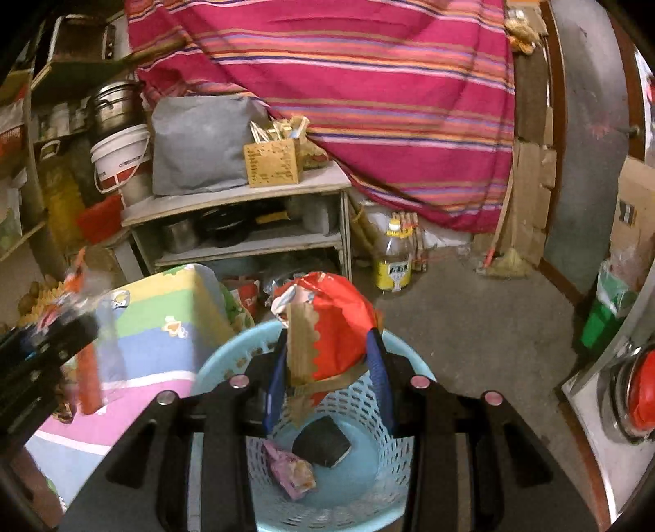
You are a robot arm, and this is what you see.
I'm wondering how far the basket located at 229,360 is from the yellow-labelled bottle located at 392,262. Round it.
About 83cm
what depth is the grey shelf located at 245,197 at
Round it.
About 66cm
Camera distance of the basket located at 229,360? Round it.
About 26cm
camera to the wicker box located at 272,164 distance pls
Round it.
About 65cm
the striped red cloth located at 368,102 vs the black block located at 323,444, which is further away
The striped red cloth
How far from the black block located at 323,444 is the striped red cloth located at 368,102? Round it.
About 108cm
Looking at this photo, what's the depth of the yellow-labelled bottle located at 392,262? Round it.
About 99cm
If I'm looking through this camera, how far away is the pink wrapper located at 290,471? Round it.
About 29cm
